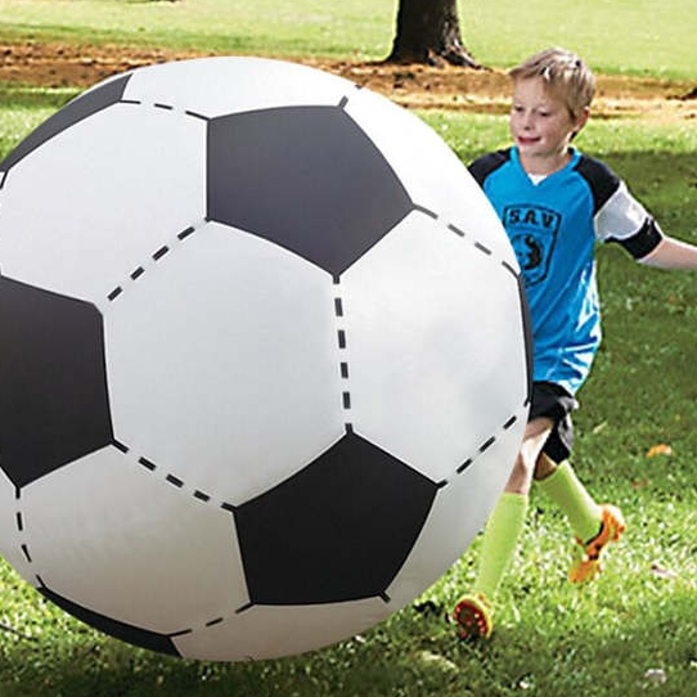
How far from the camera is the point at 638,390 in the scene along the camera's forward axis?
7764mm

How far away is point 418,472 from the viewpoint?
161 inches

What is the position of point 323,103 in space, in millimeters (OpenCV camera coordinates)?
(-60, -582, 4316)

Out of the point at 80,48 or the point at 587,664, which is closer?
the point at 587,664

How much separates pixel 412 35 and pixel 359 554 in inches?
628

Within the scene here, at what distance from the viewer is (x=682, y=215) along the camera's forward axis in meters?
11.5

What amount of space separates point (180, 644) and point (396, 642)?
877 millimetres

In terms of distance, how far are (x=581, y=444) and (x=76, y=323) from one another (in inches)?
133

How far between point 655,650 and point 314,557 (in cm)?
131

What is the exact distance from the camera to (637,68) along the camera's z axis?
70.2ft

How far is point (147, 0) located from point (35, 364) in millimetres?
25729

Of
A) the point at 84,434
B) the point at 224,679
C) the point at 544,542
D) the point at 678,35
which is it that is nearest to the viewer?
the point at 84,434

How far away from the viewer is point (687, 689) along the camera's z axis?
4.67 meters

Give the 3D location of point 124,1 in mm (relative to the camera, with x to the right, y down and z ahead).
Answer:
(-3548, -5478, 28668)

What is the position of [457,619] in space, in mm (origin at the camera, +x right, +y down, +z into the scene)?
(293, 729, 4919)

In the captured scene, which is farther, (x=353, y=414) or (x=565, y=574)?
(x=565, y=574)

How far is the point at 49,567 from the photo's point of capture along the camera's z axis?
4176 millimetres

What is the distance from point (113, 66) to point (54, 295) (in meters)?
15.8

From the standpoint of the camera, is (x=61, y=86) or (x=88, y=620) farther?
(x=61, y=86)

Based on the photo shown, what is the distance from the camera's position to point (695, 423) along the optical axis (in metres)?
7.29

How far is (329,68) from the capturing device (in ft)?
64.7

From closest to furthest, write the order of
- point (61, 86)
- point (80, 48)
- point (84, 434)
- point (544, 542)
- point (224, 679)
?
point (84, 434) → point (224, 679) → point (544, 542) → point (61, 86) → point (80, 48)

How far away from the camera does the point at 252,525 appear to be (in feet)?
13.0
